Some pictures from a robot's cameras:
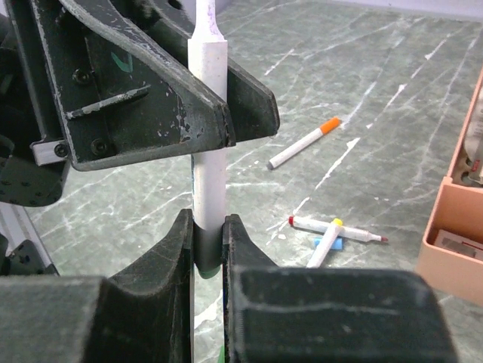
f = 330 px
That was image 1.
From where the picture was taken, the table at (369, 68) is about 0.526 meters away.
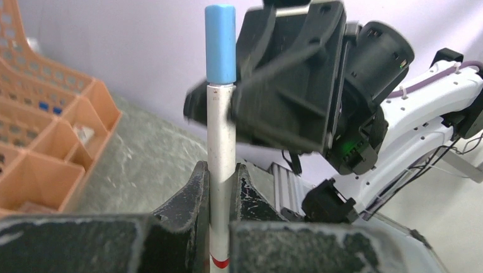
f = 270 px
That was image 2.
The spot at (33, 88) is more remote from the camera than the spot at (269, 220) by 0.338 meters.
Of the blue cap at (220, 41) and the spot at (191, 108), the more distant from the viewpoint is the spot at (191, 108).
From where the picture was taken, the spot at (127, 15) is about 0.652 meters away.
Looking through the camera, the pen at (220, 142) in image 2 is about 0.117 meters away.
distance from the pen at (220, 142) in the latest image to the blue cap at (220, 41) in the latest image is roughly 0.041 meters
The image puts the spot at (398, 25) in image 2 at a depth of 0.610 meters.
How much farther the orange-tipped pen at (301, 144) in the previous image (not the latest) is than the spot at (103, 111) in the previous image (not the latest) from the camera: 0.340 meters.
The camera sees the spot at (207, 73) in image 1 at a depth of 0.107 meters.
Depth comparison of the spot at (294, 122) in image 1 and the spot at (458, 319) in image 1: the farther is the spot at (294, 122) in image 1.
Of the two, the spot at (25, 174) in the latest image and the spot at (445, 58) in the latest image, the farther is the spot at (445, 58) in the latest image.
